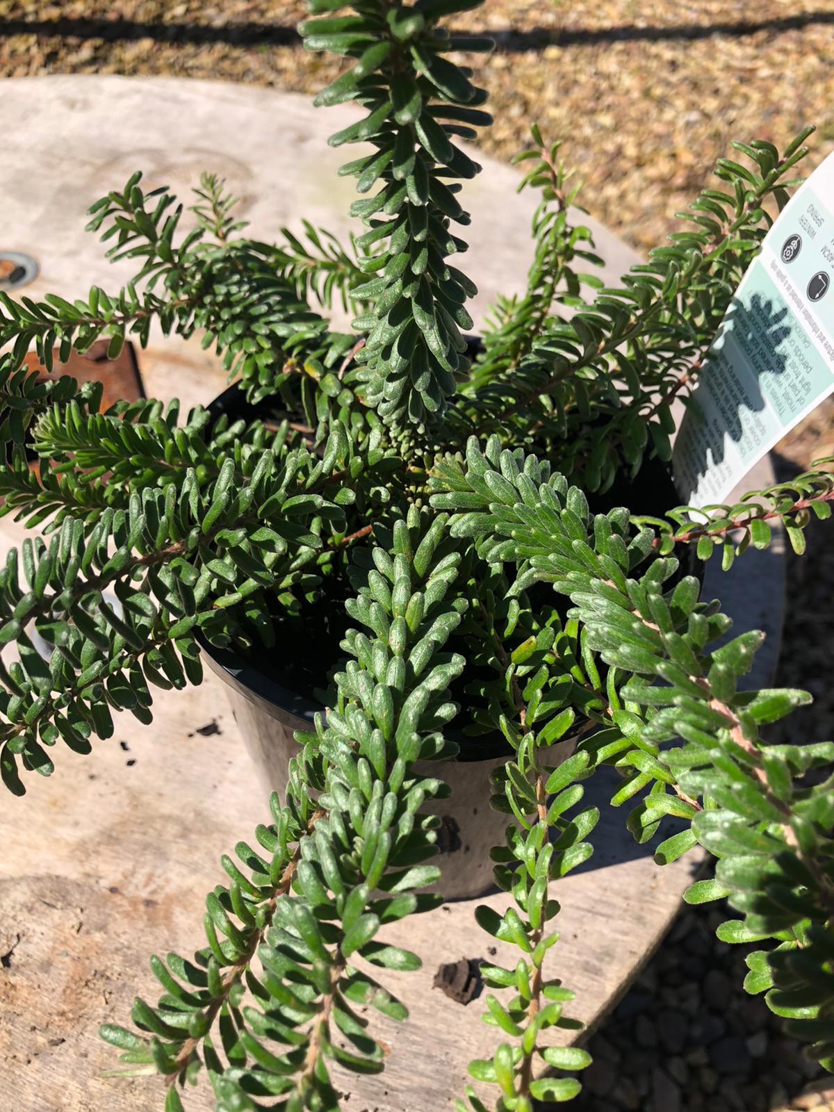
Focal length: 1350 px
The image puts the black plastic pot at a depth of 358 mm.
From the lens, the pot rim is about 350 mm away.
In reality, the black plastic pot is 141 mm wide.
